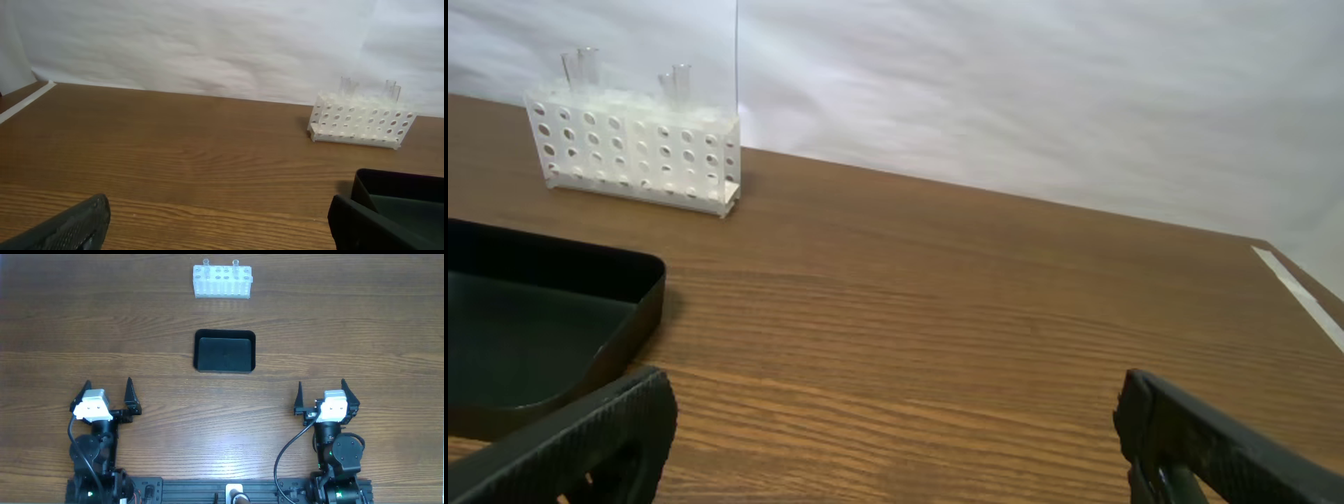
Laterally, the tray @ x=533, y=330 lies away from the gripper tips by 242mm left.
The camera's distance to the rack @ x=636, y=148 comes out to 427mm.
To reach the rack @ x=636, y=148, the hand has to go left.
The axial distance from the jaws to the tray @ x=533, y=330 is 163mm.
